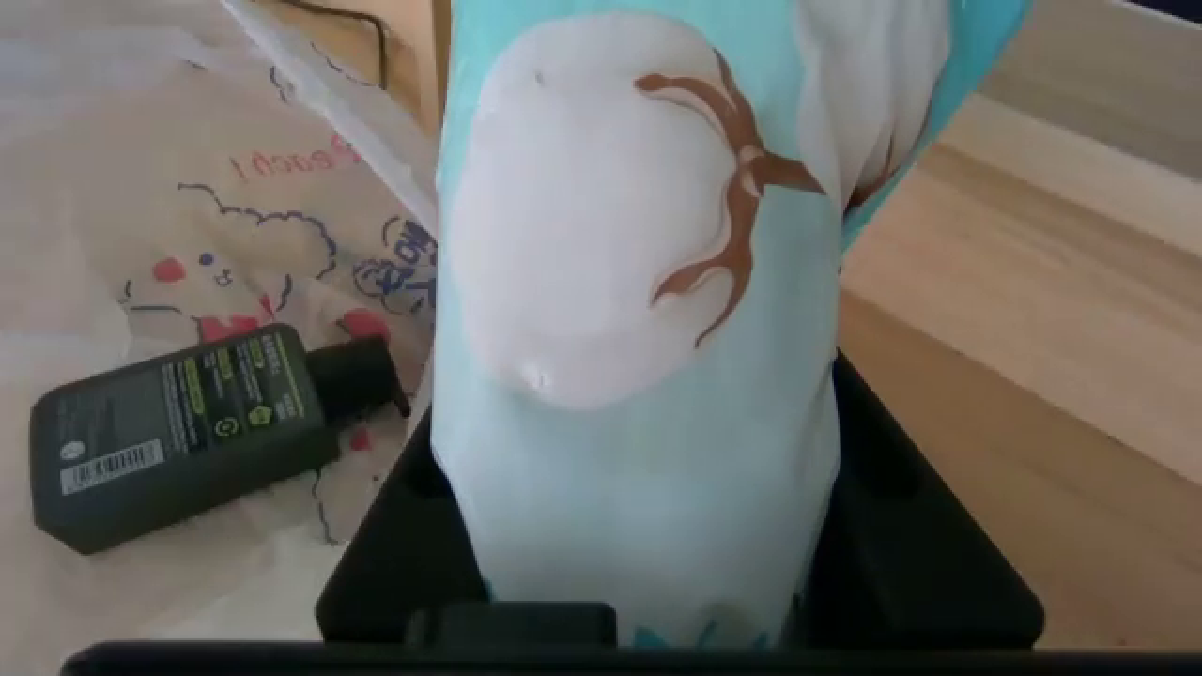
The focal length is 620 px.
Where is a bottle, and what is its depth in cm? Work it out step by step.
Position in the image: (188, 442)
Edges: (184, 348), (232, 500)
Size in pixels = sqrt((232 - 184)^2 + (500 - 348)^2) = 159 px
Actual size ≈ 6.7 cm
Distance = focal length * actual size / size in pixels = 620 * 6.7 / 159 = 26.1 cm
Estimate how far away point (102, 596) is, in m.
0.230
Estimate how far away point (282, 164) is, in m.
0.323
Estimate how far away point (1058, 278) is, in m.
0.304
